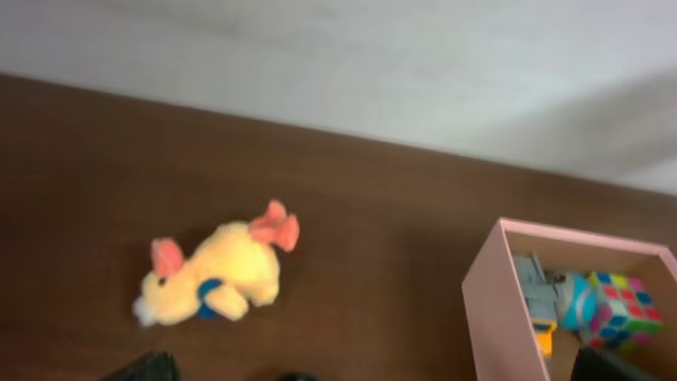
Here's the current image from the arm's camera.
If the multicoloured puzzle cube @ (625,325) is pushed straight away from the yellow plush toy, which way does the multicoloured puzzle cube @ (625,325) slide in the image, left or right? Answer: right
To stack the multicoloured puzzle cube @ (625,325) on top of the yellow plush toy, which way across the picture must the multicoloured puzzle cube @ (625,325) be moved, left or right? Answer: left
